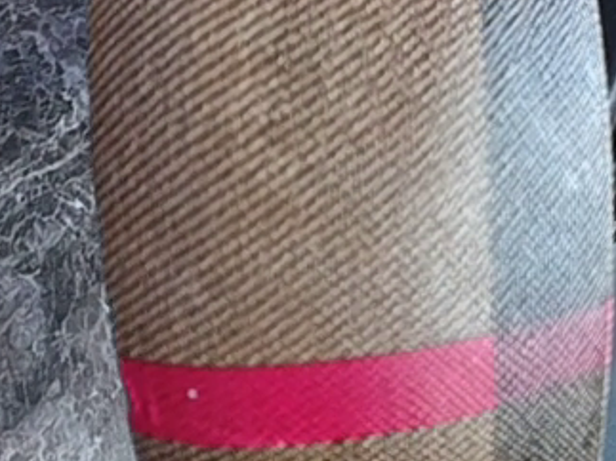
Question: Report the point-to-point distance between the case at [353, 136] and the surface at [578, 2].
Answer: 3.0 cm

Question: Find the depth of the case at [353, 136].
Answer: 6.1 cm

Question: What's the camera's distance to the surface at [6, 210]?
Answer: 22.4 cm

Question: Figure out whether the surface at [6, 221] or the surface at [212, 237] is nearer the camera.
Answer: The surface at [212, 237]

